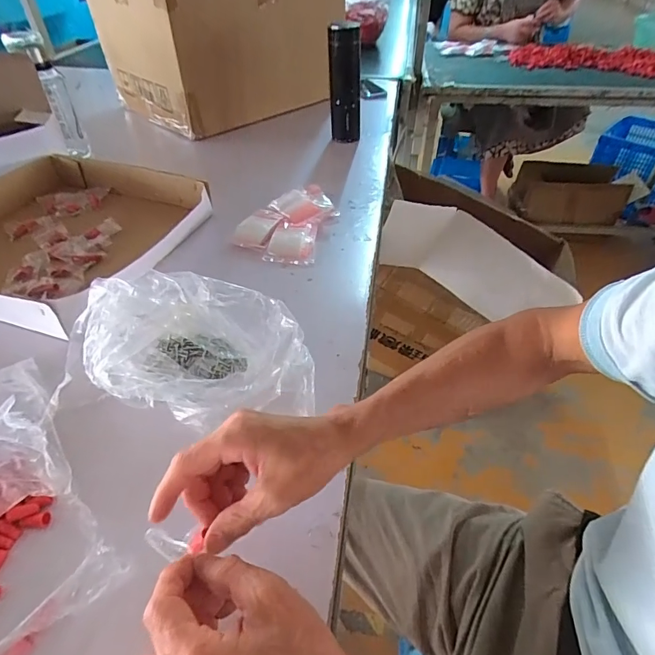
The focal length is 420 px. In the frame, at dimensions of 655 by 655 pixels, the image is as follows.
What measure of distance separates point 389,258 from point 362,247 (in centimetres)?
26.7

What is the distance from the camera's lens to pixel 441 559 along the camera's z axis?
0.467 metres

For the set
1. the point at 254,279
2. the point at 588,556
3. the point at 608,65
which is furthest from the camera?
the point at 608,65

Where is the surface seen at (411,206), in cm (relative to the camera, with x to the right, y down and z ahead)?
(15.5, -22.4, 78.6)

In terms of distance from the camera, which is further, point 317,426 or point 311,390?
point 311,390

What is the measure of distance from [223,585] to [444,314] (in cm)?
91.1

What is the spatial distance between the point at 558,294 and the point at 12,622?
1.098 metres

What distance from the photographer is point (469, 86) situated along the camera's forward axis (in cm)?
147.7

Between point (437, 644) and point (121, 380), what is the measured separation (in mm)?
428

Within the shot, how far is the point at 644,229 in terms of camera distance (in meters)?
2.077

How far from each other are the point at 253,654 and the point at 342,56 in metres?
1.001

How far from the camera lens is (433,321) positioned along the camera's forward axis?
3.626ft

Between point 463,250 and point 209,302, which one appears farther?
point 463,250

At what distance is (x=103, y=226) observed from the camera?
712 millimetres

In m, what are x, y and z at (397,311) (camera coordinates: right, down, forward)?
(0.184, -0.041, 1.111)

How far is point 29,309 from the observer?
505 millimetres

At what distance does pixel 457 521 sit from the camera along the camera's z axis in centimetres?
49.3

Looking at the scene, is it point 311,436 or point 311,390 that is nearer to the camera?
point 311,436

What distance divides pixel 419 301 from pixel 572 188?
143.4 cm

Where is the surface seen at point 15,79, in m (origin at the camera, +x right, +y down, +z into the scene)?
(-0.608, -0.484, 0.828)

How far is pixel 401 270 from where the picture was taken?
1018mm

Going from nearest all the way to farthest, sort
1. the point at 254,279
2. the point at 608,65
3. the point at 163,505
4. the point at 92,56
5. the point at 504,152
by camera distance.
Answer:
1. the point at 163,505
2. the point at 254,279
3. the point at 92,56
4. the point at 608,65
5. the point at 504,152

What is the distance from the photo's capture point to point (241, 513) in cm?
29.4
